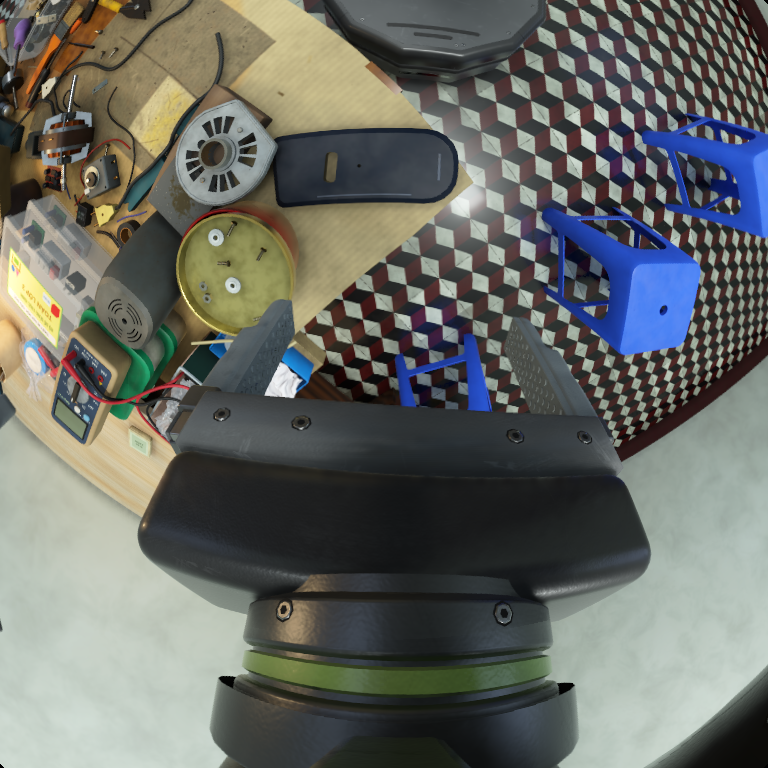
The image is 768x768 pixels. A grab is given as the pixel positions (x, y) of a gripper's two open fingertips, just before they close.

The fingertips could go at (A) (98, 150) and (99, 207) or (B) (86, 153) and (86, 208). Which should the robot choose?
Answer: A

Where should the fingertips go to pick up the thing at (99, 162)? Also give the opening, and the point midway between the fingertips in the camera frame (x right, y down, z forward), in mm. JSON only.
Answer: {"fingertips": [[98, 150], [107, 203]], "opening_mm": 83, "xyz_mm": [-383, -283, 258]}

